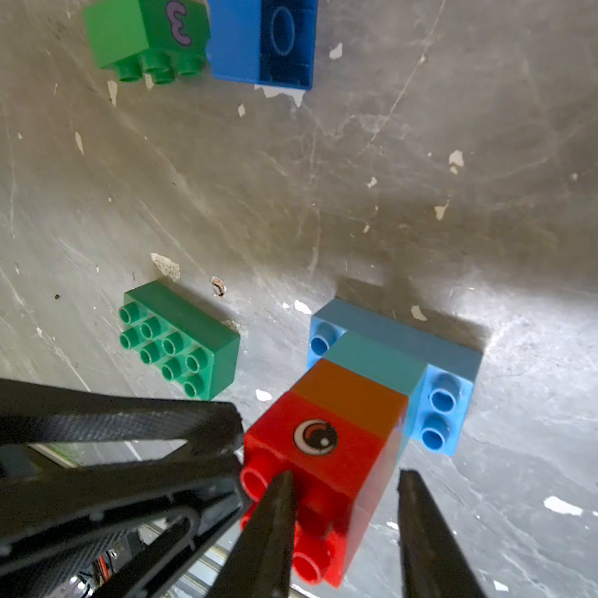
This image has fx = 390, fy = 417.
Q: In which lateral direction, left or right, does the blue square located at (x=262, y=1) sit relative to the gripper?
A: Left.
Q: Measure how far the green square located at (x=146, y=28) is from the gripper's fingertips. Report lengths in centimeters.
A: 15.2 cm.
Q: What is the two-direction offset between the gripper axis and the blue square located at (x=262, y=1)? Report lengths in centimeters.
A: Left: 2.4 cm, up: 10.2 cm.
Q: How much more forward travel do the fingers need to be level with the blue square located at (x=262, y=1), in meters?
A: 0.074 m.
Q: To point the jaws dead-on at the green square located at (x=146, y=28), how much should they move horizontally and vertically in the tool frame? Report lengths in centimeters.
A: Left: 6.9 cm, up: 9.7 cm.
